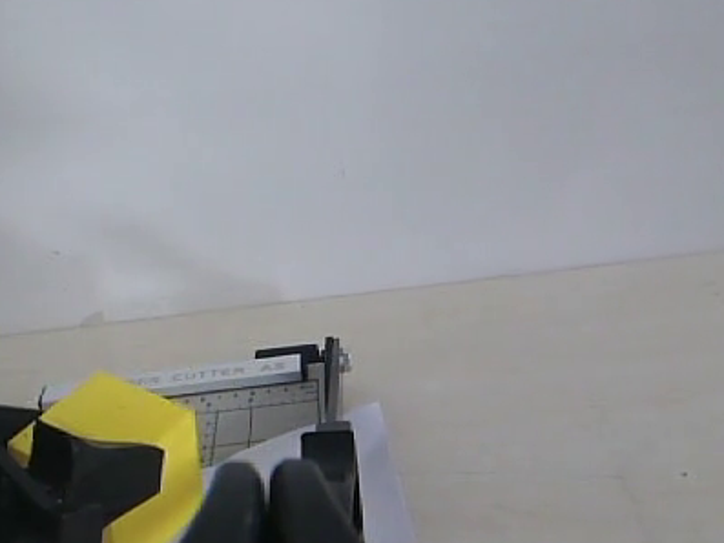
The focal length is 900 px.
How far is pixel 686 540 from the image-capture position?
459 millimetres

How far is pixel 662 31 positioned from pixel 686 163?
0.096 metres

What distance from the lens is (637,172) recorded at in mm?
644

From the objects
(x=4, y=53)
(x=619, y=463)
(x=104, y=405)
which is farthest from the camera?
(x=4, y=53)

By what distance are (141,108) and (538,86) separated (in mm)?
266

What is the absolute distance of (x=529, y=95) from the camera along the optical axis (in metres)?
0.612

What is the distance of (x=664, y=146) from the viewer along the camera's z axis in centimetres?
63.5

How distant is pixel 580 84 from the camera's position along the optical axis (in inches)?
24.00

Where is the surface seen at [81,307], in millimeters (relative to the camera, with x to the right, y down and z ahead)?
(-221, 28, 692)

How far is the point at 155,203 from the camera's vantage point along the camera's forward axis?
646 millimetres

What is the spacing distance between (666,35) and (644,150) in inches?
3.08

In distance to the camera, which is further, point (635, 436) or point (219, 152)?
point (219, 152)

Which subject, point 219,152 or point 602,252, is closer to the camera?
point 219,152

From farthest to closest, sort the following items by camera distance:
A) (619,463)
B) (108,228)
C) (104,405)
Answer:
(108,228), (619,463), (104,405)

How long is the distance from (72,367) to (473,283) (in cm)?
30.4

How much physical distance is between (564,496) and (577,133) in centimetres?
25.5

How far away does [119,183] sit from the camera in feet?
2.090

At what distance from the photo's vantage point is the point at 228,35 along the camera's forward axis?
22.96 inches

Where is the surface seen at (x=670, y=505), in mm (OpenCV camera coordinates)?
(154, 119, 479)

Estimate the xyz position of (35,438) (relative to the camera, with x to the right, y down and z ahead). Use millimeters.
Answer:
(-126, 64, 337)

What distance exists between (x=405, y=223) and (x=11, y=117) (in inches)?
11.37

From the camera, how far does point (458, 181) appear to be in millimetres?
644

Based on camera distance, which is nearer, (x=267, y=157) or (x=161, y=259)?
(x=267, y=157)
